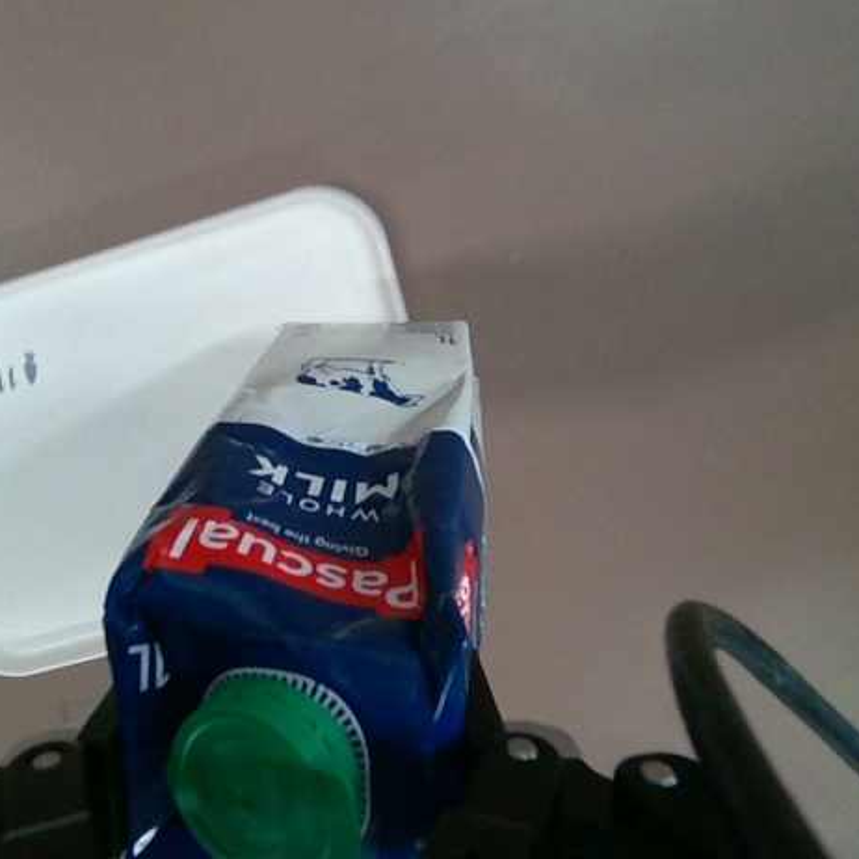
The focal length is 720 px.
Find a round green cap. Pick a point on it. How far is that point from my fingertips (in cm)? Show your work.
Where the fingertips would meet: pixel (303, 677), depth ≈ 16.4 cm
Round green cap: pixel (264, 776), depth ≈ 10.9 cm
Forward = object depth - fingertip depth = 10.9 - 16.4 = -5.5 cm
Right of the fingertips ≈ -0.2 cm
Down from the fingertips ≈ -0.5 cm
Straight-line distance = √(forward² + right² + down²) = √((-5.5)² + (-0.2)² + (-0.5)²) = 5.5 cm
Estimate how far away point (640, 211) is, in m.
0.348
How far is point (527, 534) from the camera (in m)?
0.414
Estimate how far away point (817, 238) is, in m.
0.355
